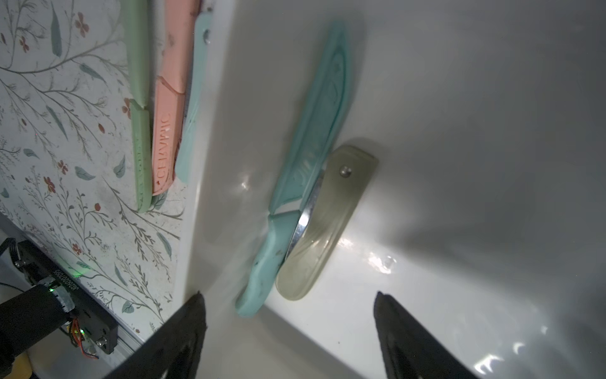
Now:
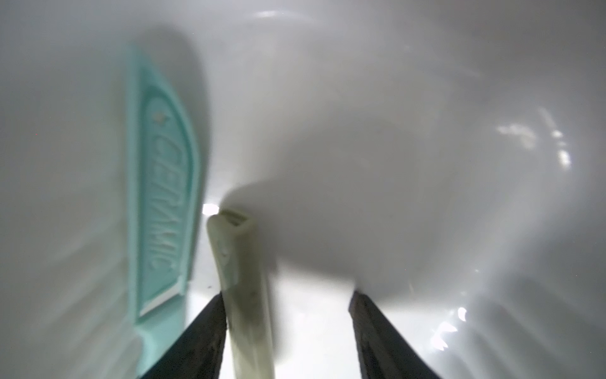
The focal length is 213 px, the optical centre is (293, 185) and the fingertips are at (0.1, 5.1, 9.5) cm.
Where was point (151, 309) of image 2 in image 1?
[281, 213]
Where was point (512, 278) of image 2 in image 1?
out of view
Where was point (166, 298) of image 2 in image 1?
[290, 210]
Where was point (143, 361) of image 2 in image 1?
[263, 253]
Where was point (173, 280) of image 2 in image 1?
[299, 195]
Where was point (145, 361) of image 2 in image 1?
[264, 253]
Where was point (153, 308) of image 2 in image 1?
[282, 212]
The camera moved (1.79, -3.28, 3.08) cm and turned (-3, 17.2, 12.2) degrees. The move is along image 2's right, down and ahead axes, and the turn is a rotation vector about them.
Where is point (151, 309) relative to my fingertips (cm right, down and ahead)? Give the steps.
Same point in image 1: (281, 213)
Lens distortion: small
Without the rotation = (281, 213) rotated by (3, -17.2, -12.2) degrees = (220, 212)
Shift in y = 212 - 309 = -97 px
Pixels from centre = 212 - 185 = 27 px
Depth = (focal length * move down - pixels from centre * move ahead) / shift = (213 * (-3.28) - 27 * 3.08) / (-97) = (-698.64 - 83.16) / (-97) = -781.8 / (-97) = 8.1 cm
Right of the camera ~ -5.4 cm
Down from the camera ~ 4.4 cm
Offset = (right, down, depth) - fingertips = (-5.4, 4.4, 8.1) - (0.1, 5.1, 9.5) = (-5.5, -0.7, -1.4) cm
Would closing now pinch that exact spot? no
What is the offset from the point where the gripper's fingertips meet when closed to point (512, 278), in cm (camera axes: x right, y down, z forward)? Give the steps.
Same point in image 1: out of view, so can't triangulate
Estimated depth ~ 7.8 cm
Right of the camera ~ 8.1 cm
Down from the camera ~ 3.2 cm
Offset = (right, down, depth) - fingertips = (8.1, 3.2, 7.8) - (0.1, 5.1, 9.5) = (8.0, -1.9, -1.7) cm
Would closing now pinch that exact spot? no
